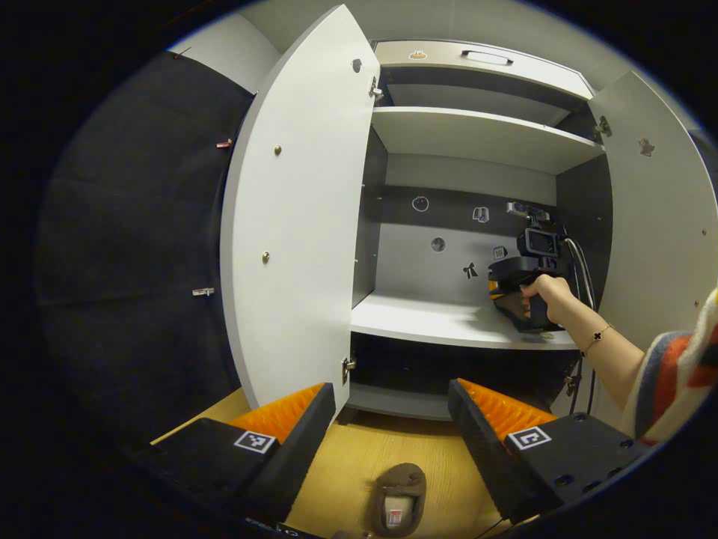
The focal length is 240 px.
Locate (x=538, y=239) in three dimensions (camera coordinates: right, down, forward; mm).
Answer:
(293, -59, 312)

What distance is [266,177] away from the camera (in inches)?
6.43

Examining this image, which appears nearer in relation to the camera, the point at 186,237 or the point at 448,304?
the point at 448,304

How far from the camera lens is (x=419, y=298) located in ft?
1.969

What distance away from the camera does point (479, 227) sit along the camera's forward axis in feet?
1.838

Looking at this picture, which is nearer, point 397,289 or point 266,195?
point 266,195

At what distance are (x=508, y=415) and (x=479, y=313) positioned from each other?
456 mm

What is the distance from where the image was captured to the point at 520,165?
47.1 centimetres

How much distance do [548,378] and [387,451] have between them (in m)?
0.417

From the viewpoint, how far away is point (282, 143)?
16.7 cm

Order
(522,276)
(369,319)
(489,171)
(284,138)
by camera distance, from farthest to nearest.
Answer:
(489,171) > (369,319) > (522,276) > (284,138)

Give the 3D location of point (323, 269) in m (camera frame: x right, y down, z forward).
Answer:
(-0.043, 0.000, 0.286)

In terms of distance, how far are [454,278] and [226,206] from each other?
58.1cm

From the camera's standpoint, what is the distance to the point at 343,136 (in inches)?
10.48

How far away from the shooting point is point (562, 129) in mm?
348

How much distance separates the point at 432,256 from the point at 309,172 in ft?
1.545

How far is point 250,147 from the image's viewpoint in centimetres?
13.7

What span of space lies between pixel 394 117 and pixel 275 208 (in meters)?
0.356

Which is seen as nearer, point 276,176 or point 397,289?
point 276,176

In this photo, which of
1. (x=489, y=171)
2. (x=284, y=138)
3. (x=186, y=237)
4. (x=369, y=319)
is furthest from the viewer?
(x=186, y=237)

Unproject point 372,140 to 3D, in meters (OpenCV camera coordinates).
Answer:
(0.020, -0.307, 0.435)

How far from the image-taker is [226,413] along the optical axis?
0.431 m

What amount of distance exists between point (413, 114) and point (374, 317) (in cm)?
44.1
